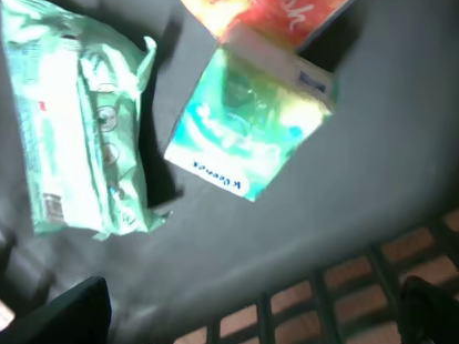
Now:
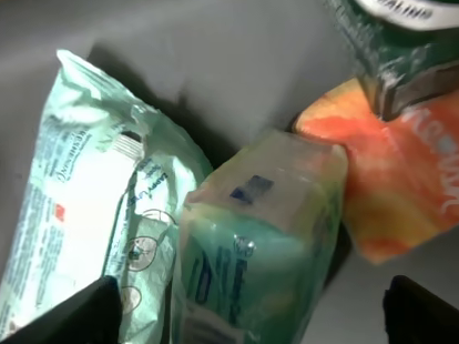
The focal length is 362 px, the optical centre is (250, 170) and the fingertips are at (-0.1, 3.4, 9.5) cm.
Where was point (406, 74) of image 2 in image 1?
out of view
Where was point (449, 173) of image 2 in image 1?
[287, 0]
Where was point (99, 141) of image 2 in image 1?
[48, 47]
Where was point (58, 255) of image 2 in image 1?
[53, 136]
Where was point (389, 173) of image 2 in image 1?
[248, 12]
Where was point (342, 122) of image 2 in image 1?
out of view
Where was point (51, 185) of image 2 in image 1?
[29, 90]
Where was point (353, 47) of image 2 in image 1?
out of view
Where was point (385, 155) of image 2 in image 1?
[242, 1]
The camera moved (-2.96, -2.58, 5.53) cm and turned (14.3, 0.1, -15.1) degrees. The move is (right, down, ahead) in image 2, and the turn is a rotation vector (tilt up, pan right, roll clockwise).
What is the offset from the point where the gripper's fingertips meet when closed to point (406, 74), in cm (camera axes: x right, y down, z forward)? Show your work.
Same point in image 1: out of view, so can't triangulate
Depth ≈ 8.4 cm
Right of the camera = (x - centre x) × depth / focal length = (406 - 250) × 8.4 / 362 = 3.6 cm
Down from the camera = (y - centre y) × depth / focal length = (74 - 170) × 8.4 / 362 = -2.2 cm
Offset = (right, down, depth) - fingertips = (3.6, -2.2, 8.4) - (-0.1, 3.4, 9.5) = (3.7, -5.6, -1.1) cm
Between the fingers? no
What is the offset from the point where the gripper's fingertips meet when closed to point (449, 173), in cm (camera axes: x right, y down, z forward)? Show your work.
Same point in image 1: (287, 0)
Lens distortion: small
Without the rotation = (287, 0) rotated by (-14.3, -0.1, 15.1) degrees = (312, 113)
Disparity in x = 312 - 449 = -137 px
Pixels from centre = 312 - 250 = 62 px
Depth = (focal length × move right - pixels from centre × move ahead) / disparity = (362 × (-2.96) - 62 × 5.53) / (-137) = (-1071.52 - 342.86) / (-137) = -1414.38 / (-137) = 10.3 cm
Right of the camera = (x - centre x) × depth / focal length = (449 - 250) × 10.3 / 362 = 5.7 cm
Down from the camera = (y - centre y) × depth / focal length = (173 - 170) × 10.3 / 362 = 0.1 cm
Offset = (right, down, depth) - fingertips = (5.7, 0.1, 10.3) - (-0.1, 3.4, 9.5) = (5.8, -3.3, 0.8) cm
Between the fingers? no
